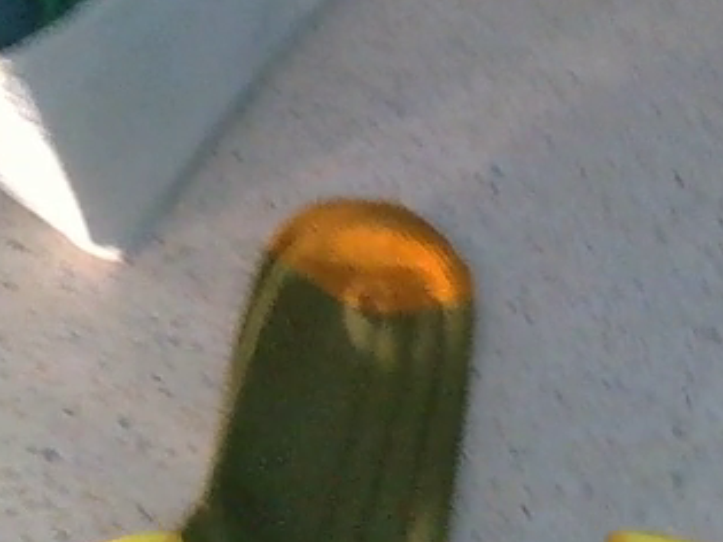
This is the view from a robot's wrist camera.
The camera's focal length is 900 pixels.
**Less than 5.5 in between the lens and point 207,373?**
Nope

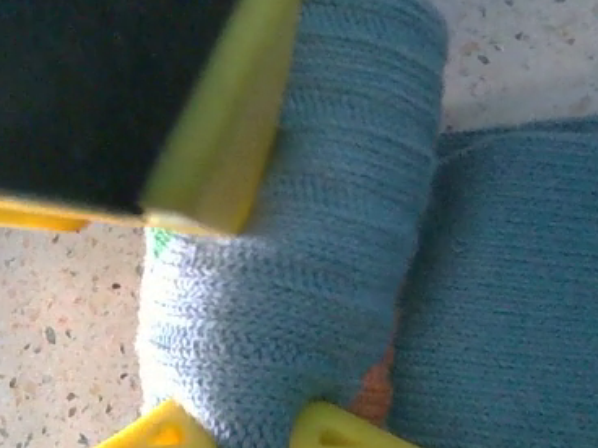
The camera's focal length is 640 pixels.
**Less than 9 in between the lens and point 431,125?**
Yep

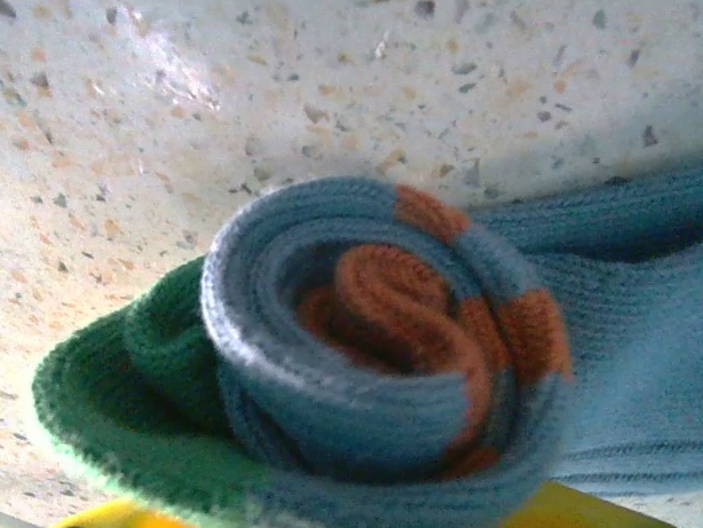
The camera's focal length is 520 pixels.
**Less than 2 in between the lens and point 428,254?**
Nope

